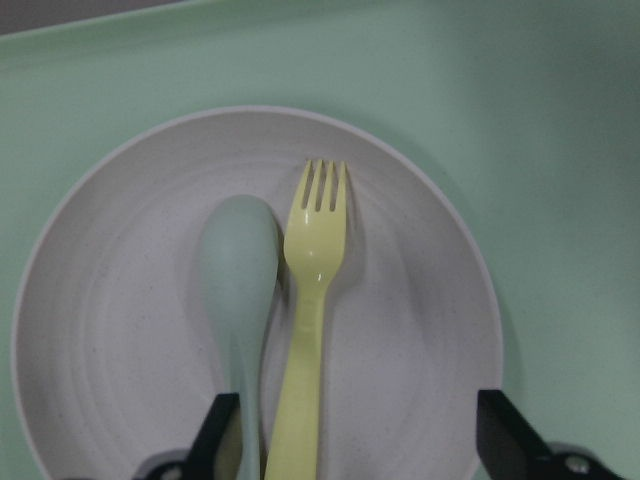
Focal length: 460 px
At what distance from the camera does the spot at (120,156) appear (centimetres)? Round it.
Around 19 cm.
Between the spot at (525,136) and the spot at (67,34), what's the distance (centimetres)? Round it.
Best guess: 22 cm.
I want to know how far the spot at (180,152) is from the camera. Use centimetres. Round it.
Depth: 20 cm.
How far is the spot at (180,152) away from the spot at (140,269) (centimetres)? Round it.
It comes to 6 cm.
